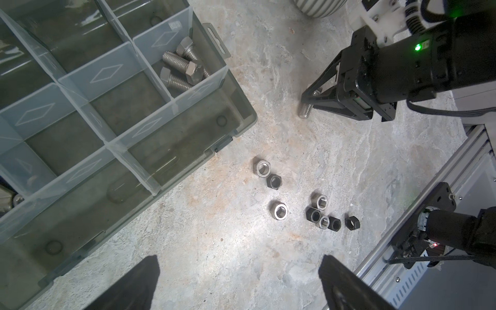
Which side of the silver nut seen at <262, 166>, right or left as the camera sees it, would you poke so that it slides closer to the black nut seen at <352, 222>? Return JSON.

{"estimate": "left"}

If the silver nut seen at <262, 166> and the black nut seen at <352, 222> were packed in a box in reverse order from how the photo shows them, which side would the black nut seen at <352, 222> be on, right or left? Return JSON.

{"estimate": "left"}

